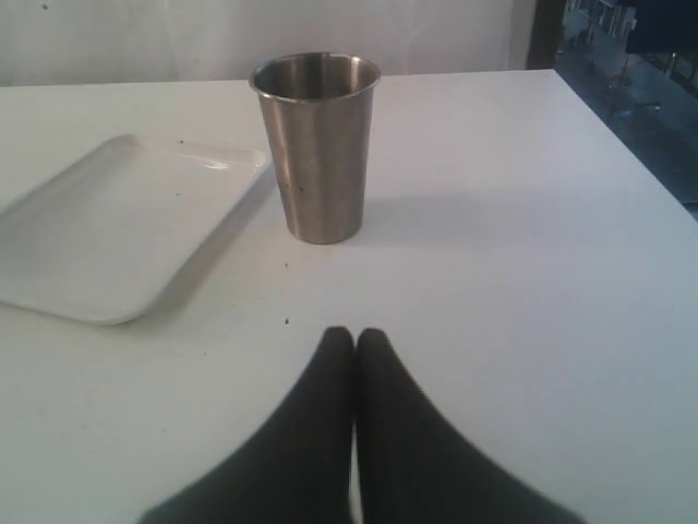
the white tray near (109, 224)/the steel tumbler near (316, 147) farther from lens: white tray
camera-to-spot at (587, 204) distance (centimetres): 45
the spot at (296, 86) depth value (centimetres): 40
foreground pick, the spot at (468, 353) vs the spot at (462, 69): spot at (468, 353)
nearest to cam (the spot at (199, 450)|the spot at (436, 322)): spot at (199, 450)
